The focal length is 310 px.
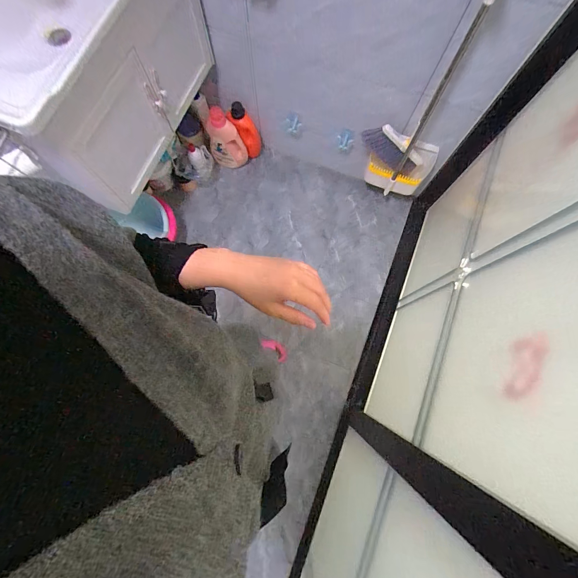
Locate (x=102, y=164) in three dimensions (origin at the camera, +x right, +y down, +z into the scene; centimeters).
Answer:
(-64.7, -43.3, 108.3)

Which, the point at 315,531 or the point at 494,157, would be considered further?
the point at 315,531

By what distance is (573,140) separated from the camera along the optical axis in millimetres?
848

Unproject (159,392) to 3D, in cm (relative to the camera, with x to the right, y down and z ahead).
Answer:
(-9.3, 7.4, 22.4)

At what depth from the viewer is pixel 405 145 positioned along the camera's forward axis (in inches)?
41.96

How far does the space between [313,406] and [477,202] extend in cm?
102.2

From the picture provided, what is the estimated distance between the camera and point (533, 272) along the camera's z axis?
554 millimetres

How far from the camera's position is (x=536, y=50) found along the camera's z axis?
718 mm

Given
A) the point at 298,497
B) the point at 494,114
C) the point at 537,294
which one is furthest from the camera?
the point at 298,497

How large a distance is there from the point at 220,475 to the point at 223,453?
1.7 cm

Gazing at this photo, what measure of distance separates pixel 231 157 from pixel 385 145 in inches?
25.79

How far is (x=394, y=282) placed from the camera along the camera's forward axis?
143.7cm

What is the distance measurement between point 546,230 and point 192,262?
1.938ft

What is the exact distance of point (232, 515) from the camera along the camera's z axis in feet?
0.76

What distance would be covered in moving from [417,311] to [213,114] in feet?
3.68

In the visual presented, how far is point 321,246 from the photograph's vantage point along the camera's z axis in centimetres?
142.9

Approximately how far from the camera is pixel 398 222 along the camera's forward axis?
4.656ft

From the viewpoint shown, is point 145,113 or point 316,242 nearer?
point 145,113

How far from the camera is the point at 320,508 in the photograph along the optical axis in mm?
1246

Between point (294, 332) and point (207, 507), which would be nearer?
point (207, 507)

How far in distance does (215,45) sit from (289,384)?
1.31m

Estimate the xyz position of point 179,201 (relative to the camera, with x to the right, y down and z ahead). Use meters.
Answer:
(-0.495, -0.398, 1.407)

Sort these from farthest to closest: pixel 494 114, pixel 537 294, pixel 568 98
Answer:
pixel 494 114 > pixel 568 98 > pixel 537 294
